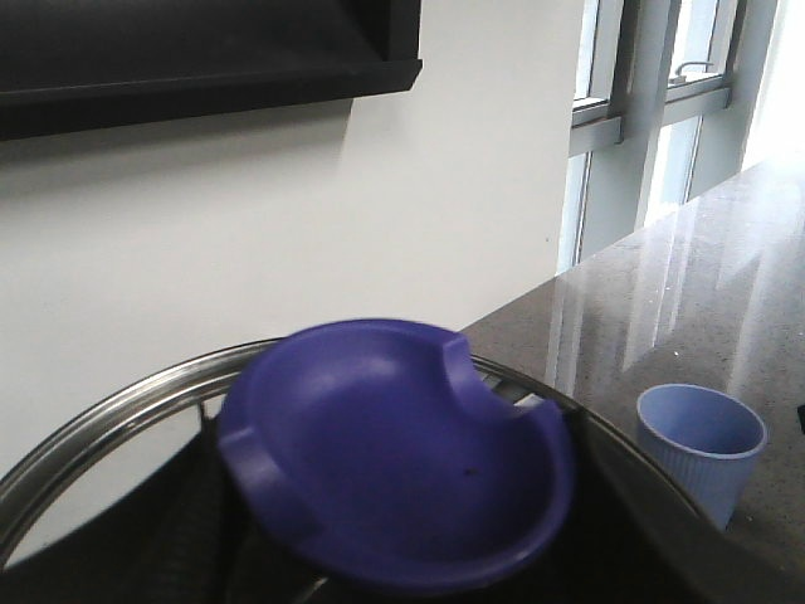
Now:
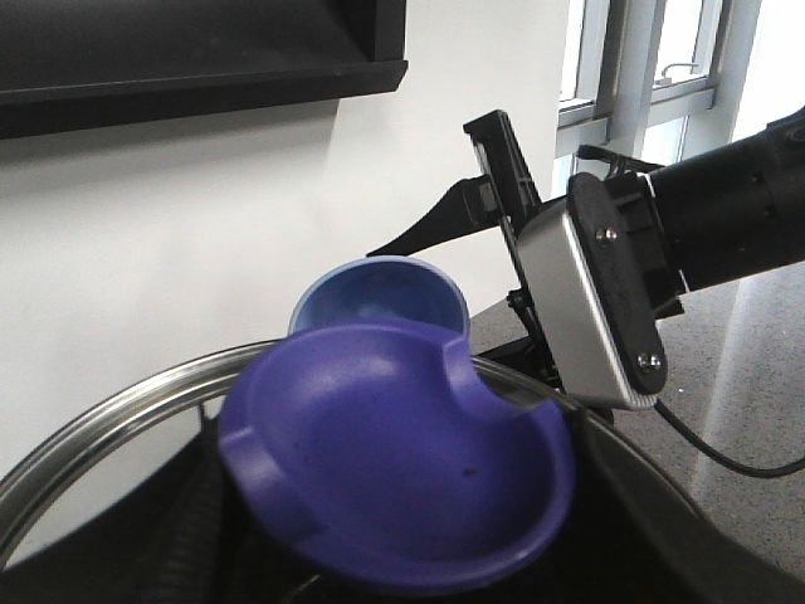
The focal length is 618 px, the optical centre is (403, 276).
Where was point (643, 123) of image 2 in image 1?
[657, 123]
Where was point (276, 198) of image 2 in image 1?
[288, 197]
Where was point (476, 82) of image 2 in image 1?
[489, 81]
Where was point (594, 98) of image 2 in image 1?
[607, 97]
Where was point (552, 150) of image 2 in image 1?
[566, 149]
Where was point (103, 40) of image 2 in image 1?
[120, 40]
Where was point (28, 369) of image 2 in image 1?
[43, 365]
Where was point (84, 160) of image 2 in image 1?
[100, 159]
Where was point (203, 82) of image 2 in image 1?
[218, 82]
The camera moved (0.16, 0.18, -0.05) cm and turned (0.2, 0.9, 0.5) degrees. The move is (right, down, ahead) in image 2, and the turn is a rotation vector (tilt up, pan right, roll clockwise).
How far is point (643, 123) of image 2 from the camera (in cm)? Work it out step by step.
Match in image 1: (657, 123)
Lens distortion: small
Corrected for the turn = (657, 123) rotated by (-0.2, -0.9, -0.5) degrees = (644, 124)
Disparity in x = 644 - 643 = 1 px, too small to triangulate
Estimated depth ≈ 158.6 cm
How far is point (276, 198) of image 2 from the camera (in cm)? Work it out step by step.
Match in image 1: (288, 197)
Lens distortion: small
Corrected for the turn = (288, 197) rotated by (-0.2, -0.9, -0.5) degrees = (277, 200)
Disparity in y = 200 - 198 = 2 px, too small to triangulate
Estimated depth ≈ 49.8 cm
